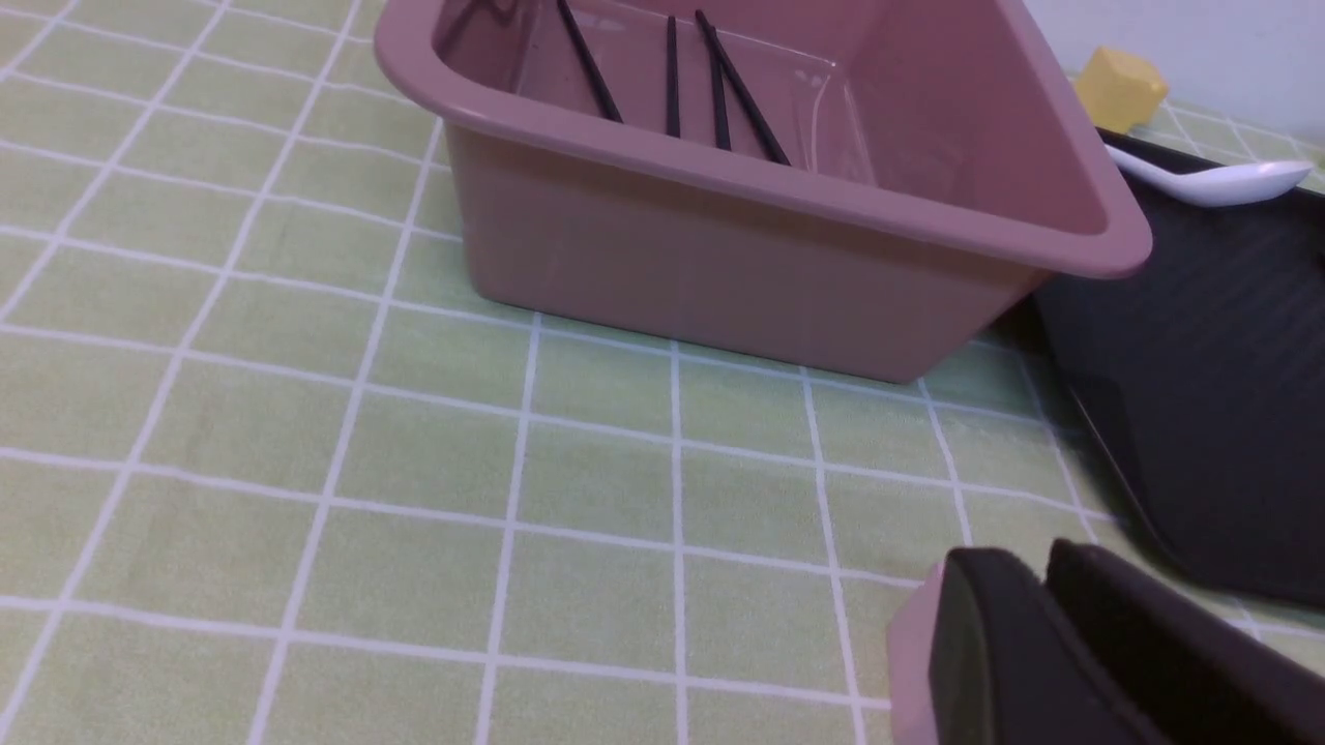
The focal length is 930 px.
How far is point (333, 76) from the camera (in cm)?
37.8
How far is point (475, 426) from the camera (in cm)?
27.5
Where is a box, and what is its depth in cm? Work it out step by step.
Pixel: (776, 259)
Edges: (455, 191), (1128, 191)
Size in pixels = 1128 − 455 = 673 px
Physical size ≈ 20.8 cm
Distance = focal length × physical size / size in pixels = 930 × 20.8 / 673 = 28.7 cm
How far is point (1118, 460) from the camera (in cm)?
31.6
